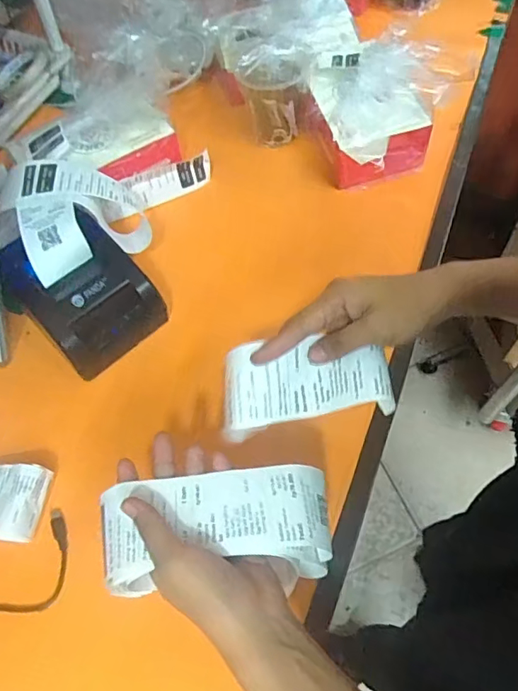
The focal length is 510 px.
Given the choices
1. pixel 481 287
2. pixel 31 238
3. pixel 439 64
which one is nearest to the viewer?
pixel 481 287

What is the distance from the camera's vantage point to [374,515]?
3.874 feet

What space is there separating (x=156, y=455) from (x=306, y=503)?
0.342ft

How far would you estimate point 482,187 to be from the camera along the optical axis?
1.28 meters

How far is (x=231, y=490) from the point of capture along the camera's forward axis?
1.080ft

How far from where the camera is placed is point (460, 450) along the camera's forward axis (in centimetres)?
126.5

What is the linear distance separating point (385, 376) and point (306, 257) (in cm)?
33.3

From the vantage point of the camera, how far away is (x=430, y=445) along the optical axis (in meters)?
1.29

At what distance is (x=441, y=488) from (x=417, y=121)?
915 mm

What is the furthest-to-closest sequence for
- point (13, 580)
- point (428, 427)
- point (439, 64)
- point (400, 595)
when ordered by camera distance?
point (428, 427) > point (400, 595) > point (439, 64) > point (13, 580)

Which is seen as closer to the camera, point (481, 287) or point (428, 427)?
point (481, 287)

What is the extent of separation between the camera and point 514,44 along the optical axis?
3.273 ft

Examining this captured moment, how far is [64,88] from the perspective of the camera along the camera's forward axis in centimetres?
75.2

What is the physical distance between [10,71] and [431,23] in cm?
61.5

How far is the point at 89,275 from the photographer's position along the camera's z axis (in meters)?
0.51

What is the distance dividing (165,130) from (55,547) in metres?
0.47

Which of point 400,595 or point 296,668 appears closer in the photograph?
point 296,668

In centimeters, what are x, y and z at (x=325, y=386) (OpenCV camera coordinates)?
(4.6, 2.8, 35.3)

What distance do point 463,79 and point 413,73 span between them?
58 mm

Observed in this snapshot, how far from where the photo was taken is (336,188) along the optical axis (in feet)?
2.04

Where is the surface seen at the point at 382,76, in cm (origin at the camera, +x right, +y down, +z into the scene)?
(13.9, -30.3, 57.7)

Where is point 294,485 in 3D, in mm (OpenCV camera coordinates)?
(23, 91, 334)

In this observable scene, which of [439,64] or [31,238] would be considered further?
[439,64]
